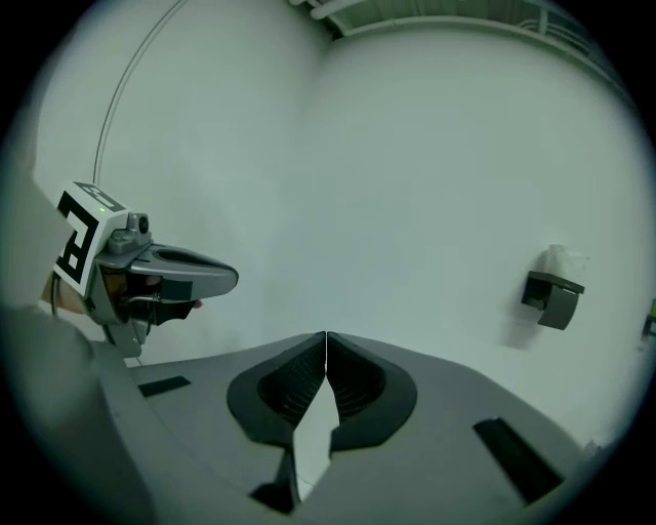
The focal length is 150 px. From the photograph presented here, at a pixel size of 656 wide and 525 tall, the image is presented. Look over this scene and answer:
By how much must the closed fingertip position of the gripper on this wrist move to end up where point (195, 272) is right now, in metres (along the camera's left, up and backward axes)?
(0.107, 0.042, -0.002)

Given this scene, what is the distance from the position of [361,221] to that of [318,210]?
0.195 meters

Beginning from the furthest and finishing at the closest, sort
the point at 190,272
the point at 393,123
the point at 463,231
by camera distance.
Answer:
1. the point at 393,123
2. the point at 463,231
3. the point at 190,272

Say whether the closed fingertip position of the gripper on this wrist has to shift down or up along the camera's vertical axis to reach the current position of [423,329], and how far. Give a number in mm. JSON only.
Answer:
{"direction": "down", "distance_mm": 173}

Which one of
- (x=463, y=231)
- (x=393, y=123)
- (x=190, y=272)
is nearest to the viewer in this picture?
(x=190, y=272)

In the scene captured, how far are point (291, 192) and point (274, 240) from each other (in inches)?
9.93

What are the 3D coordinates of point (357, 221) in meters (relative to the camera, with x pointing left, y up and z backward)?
(-0.103, 0.133, -0.540)

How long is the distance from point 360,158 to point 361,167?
0.043m

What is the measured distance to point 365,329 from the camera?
0.525 metres

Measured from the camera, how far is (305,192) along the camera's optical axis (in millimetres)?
655

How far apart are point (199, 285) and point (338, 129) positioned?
768 mm

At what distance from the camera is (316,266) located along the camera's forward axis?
2.061 ft

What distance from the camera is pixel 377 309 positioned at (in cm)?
50.4

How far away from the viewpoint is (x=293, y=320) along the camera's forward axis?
0.693 metres

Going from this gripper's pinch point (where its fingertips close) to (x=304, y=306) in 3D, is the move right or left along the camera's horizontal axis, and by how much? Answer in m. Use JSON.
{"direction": "left", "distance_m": 0.096}

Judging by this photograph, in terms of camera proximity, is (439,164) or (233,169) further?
(233,169)

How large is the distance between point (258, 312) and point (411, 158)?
966 millimetres

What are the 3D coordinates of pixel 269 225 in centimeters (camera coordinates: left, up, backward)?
(29.1, 16.7, -72.3)

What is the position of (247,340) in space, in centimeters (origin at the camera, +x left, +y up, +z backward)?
(43.6, -44.2, -72.3)

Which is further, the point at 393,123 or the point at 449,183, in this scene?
the point at 393,123

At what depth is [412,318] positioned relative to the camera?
44.5 cm

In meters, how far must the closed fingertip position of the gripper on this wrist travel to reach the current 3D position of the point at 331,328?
0.536

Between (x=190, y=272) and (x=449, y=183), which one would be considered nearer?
(x=190, y=272)

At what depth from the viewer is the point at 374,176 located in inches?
19.73

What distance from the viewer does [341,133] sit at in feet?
1.842

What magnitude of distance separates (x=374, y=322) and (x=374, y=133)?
70.9 centimetres

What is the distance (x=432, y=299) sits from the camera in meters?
0.416
